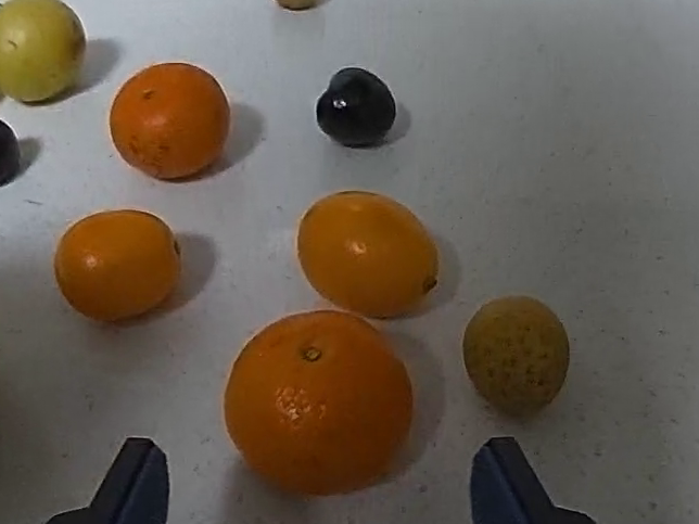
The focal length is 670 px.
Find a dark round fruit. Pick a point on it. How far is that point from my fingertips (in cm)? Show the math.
Where the fingertips would meet: pixel (324, 456), depth ~ 12.9 cm
Dark round fruit: pixel (354, 110), depth ~ 21.9 cm
Ahead = object depth - fingertip depth = 21.9 - 12.9 = 9.0 cm
Right of the fingertips ~ 1.1 cm
Down from the fingertips ~ -9.1 cm
Straight-line distance = sqrt(ahead**2 + right**2 + down**2) = sqrt(9.0**2 + 1.1**2 + (-9.1)**2) = 12.8 cm
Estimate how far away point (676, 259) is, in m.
0.187
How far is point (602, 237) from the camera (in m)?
0.196
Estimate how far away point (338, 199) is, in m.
0.175
